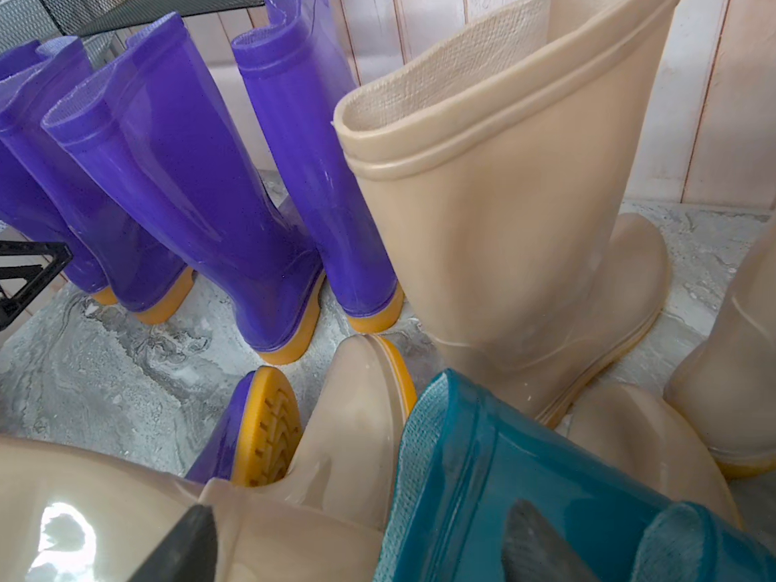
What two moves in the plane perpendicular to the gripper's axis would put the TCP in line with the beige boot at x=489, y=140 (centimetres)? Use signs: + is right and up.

4.2, 5.7

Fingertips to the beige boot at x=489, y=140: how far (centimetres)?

12.0

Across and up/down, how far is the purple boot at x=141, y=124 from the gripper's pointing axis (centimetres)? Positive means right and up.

-15.4, 3.6

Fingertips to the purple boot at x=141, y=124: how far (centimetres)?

29.8

